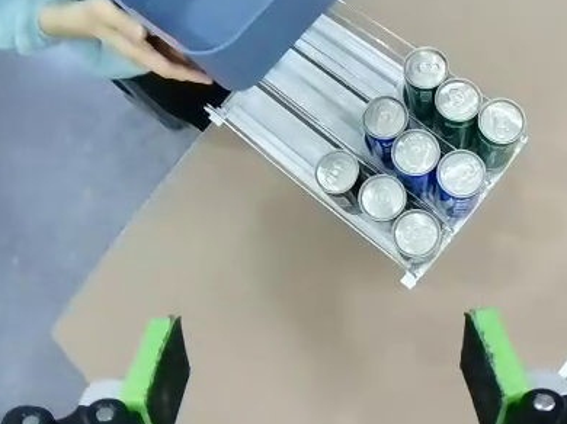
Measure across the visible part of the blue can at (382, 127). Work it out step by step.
True size: about 4.3 cm
Edges: (363, 119), (399, 135)
Size in the image = sqrt((399 - 363)^2 + (135 - 119)^2) = 39 px
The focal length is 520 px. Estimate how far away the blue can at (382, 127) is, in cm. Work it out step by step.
Depth = focal length * true size / size in the image = 520 * 4.3 / 39 = 57.3 cm
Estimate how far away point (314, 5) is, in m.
0.491
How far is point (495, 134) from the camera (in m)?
0.537
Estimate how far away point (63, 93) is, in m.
1.946
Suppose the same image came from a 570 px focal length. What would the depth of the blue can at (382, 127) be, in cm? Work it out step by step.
Depth = focal length * true size / size in the image = 570 * 4.3 / 39 = 62.8 cm
